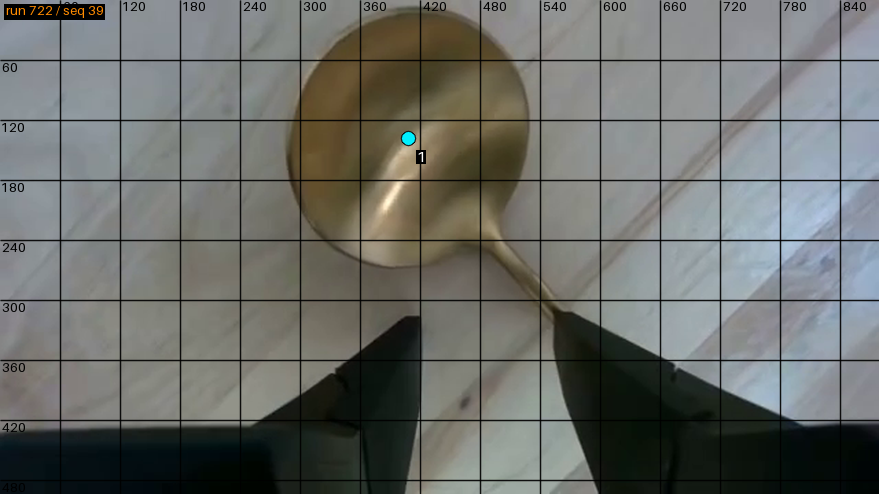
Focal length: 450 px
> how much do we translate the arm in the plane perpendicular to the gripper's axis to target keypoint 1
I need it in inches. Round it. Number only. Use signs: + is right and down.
[-1, -2]
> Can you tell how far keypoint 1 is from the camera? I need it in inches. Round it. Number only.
4
